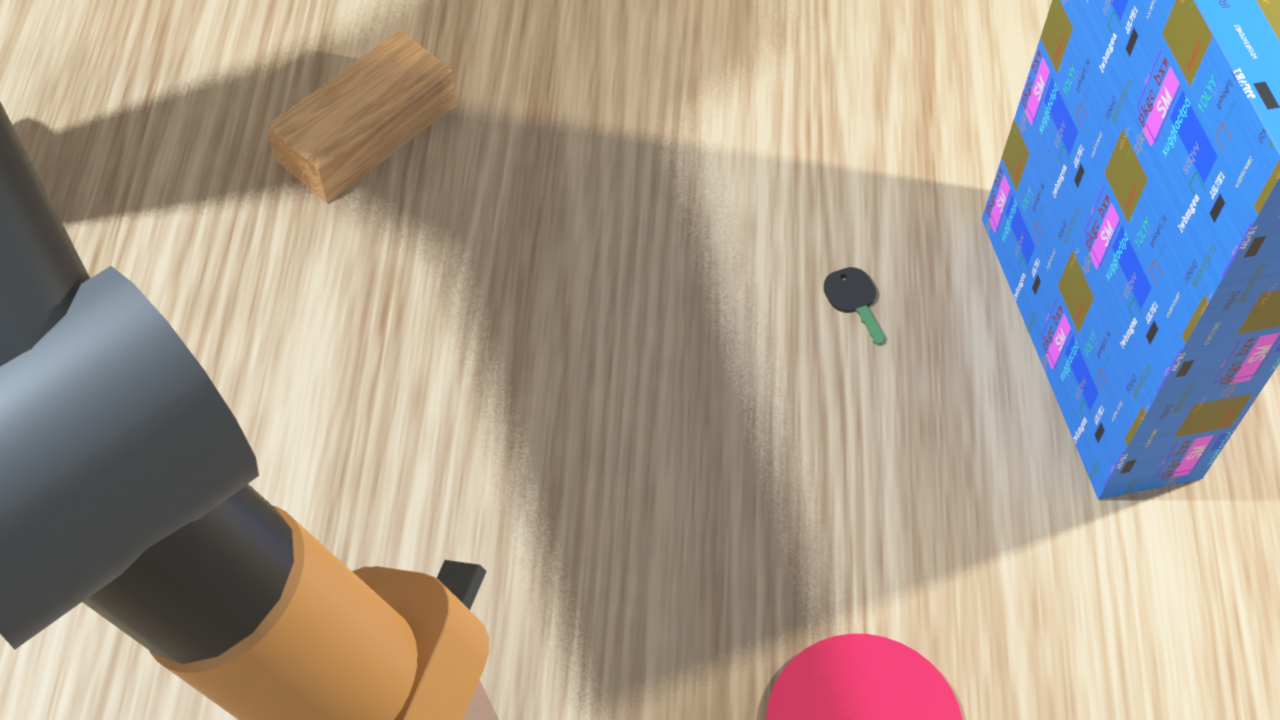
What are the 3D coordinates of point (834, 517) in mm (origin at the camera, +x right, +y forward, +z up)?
(103, 850, -84)

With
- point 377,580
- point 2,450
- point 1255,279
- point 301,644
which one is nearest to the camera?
point 2,450

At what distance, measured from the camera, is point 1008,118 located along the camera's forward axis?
0.999 m

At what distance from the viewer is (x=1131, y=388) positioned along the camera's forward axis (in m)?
0.791

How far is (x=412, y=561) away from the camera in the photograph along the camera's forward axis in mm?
833

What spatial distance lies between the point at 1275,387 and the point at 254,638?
0.644 metres

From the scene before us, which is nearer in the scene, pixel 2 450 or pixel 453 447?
pixel 2 450

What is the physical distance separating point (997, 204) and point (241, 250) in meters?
0.440

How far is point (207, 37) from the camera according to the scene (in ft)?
3.362

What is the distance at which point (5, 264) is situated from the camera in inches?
15.93

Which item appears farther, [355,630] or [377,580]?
[377,580]

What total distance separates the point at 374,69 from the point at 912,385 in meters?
0.372

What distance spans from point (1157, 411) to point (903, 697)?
187 millimetres

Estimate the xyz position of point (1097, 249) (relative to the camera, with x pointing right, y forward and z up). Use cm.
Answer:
(22.9, 80.1, 5.5)

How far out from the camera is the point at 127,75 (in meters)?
1.007

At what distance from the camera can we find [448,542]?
0.839m

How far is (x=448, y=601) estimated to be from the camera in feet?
1.736

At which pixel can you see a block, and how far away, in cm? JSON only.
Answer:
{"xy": [362, 115], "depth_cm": 94.8}
